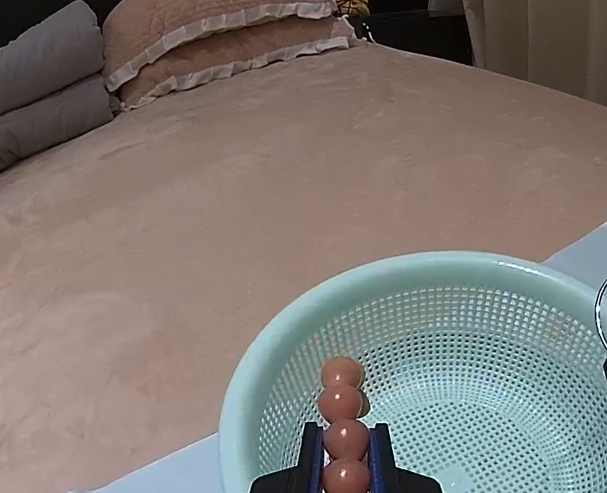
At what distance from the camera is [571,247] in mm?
355

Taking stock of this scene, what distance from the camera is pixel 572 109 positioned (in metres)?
0.68

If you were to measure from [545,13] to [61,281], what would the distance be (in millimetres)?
1460

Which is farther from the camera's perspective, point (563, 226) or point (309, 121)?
point (309, 121)

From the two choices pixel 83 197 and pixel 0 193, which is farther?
pixel 0 193

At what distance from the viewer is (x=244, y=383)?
0.655ft

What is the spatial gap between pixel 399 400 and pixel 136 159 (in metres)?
0.63

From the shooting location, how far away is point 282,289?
372 millimetres

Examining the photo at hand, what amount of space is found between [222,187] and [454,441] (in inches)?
16.44

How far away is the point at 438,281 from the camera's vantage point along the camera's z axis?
0.841ft

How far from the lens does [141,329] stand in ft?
1.18

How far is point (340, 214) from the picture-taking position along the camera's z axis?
455mm

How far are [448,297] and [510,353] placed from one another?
5.4 centimetres

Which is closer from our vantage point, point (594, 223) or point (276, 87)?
point (594, 223)

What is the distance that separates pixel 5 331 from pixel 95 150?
55.0 centimetres

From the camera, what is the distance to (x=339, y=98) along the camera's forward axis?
79.8 cm

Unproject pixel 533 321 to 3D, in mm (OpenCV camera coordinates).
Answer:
(132, 40, 241)

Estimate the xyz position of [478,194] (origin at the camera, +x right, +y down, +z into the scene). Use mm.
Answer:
(176, -57, 450)

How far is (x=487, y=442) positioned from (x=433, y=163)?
365 millimetres

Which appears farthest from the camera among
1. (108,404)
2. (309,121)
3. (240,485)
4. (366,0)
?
(366,0)

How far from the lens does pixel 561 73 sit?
4.102ft

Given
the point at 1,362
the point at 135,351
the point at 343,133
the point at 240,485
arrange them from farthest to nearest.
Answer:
the point at 343,133 → the point at 1,362 → the point at 135,351 → the point at 240,485

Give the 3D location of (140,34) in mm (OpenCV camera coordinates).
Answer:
(-434, -578, 1093)
